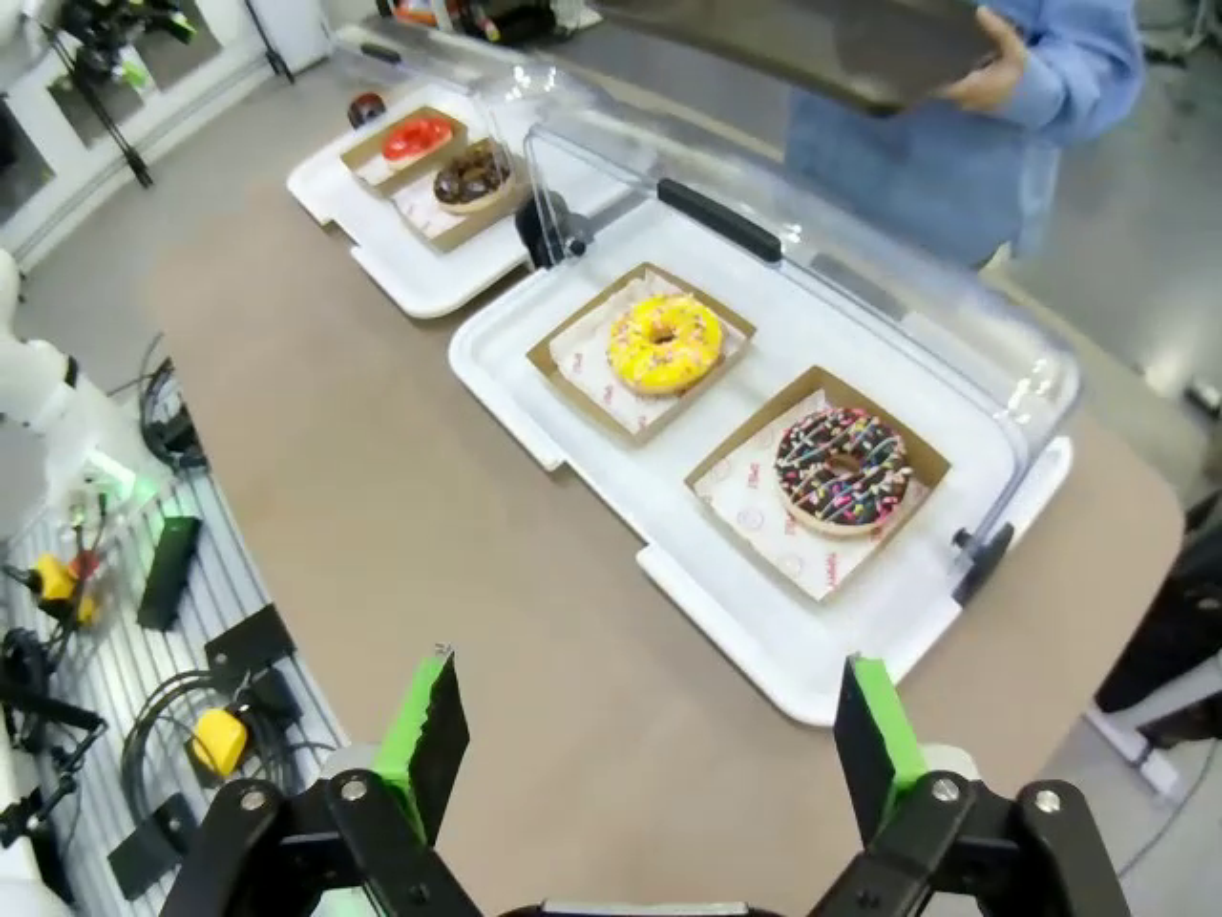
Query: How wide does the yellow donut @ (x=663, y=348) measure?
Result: 8.8 centimeters.
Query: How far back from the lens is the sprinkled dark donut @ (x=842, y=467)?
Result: 46.0 centimeters.
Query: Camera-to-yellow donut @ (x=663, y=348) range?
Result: 53.0 centimeters.
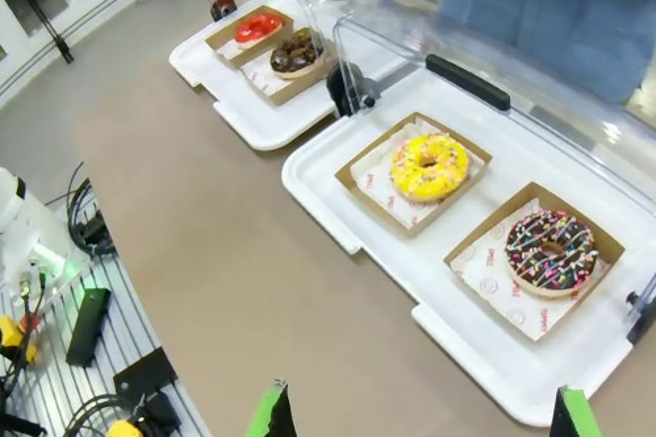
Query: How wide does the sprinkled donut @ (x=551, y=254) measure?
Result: 9.2 centimeters.
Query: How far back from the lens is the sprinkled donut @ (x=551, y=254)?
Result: 45.5 centimeters.
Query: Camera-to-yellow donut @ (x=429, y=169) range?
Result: 54.1 centimeters.
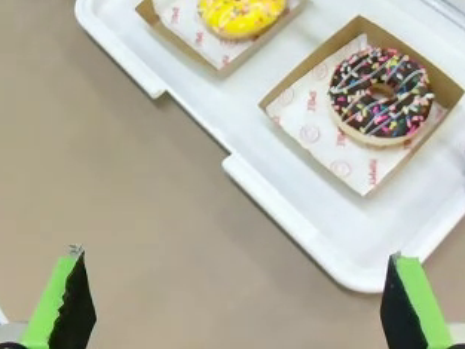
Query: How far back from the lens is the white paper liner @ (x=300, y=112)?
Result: 49.7 centimeters.
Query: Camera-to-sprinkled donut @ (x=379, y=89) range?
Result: 45.8 centimeters.
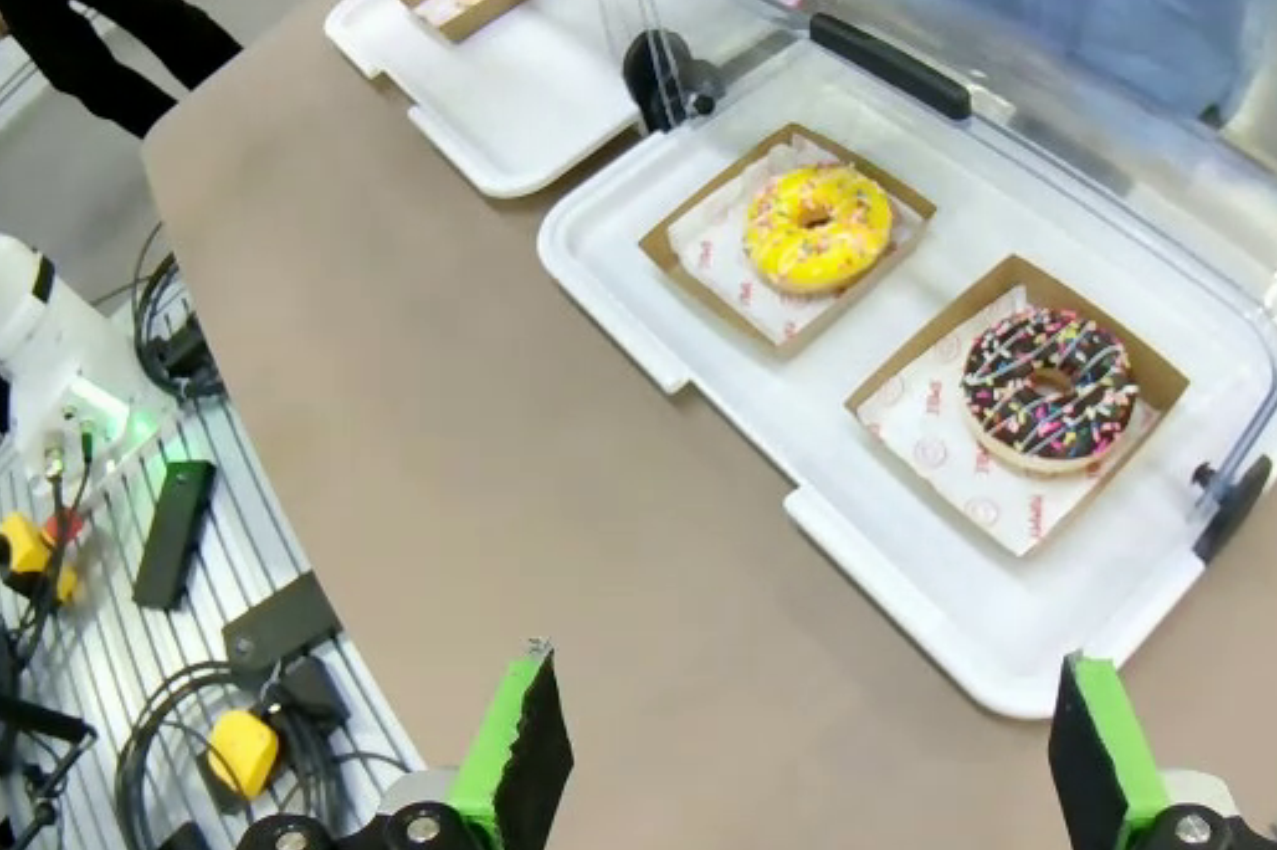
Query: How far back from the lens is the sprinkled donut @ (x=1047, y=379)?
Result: 45.8 centimeters.
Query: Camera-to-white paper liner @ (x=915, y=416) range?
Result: 49.7 centimeters.
